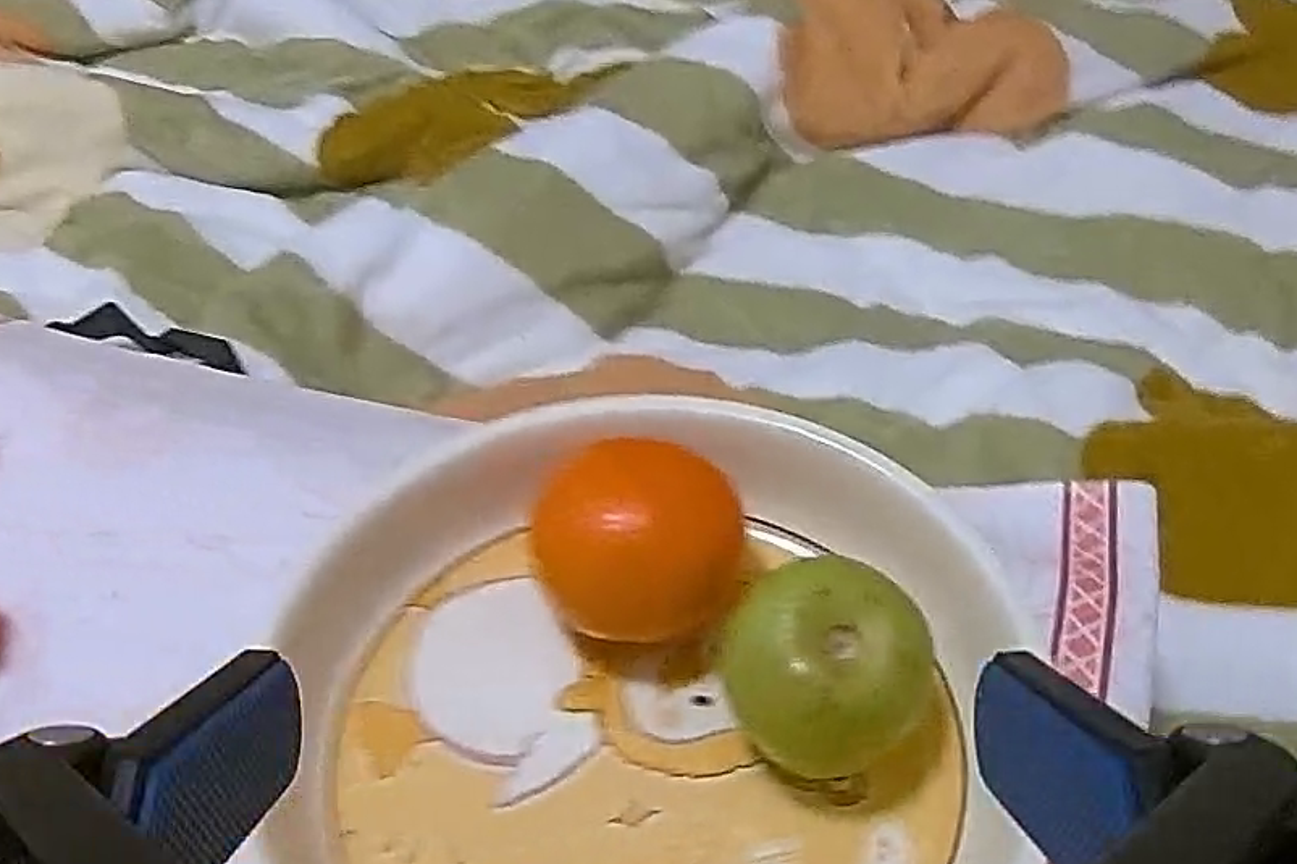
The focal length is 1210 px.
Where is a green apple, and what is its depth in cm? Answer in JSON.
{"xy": [827, 662], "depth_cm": 26.5}
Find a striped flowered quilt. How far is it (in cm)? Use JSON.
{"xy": [582, 150], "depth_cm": 72.5}
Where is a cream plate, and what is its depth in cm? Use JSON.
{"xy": [356, 587], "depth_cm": 31.6}
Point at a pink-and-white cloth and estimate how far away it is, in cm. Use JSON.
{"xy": [162, 457], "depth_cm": 38.0}
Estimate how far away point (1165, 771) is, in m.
0.095
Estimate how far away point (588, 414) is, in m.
0.339
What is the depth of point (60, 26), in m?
0.942
